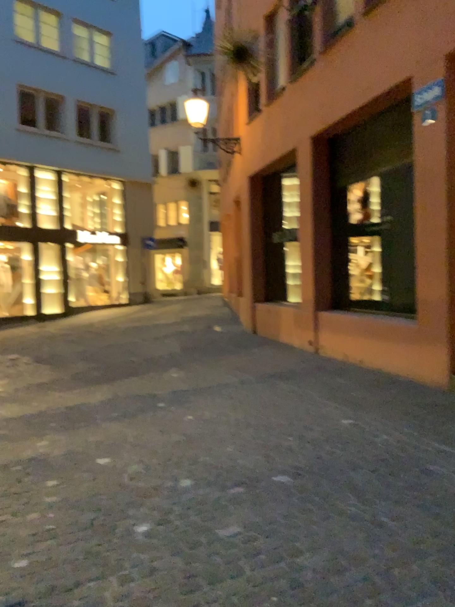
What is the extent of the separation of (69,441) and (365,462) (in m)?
2.52

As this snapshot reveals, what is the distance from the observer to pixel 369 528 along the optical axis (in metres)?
2.51

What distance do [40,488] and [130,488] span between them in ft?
2.06

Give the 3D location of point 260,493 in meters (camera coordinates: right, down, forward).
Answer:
(0.20, 1.16, 3.00)

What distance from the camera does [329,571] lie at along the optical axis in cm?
218

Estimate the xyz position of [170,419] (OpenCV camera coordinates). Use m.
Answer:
(-0.52, 1.14, 4.73)

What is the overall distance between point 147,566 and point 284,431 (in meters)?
1.96

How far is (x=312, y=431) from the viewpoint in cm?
404

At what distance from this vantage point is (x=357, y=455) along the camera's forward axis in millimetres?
3473

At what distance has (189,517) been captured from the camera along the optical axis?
109 inches

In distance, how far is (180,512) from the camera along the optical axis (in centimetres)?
284

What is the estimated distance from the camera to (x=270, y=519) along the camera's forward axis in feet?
8.79

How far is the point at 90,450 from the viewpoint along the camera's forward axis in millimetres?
4090

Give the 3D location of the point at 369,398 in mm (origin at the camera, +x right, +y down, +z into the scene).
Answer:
(1384, 980, 4902)

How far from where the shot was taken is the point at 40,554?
8.28 feet
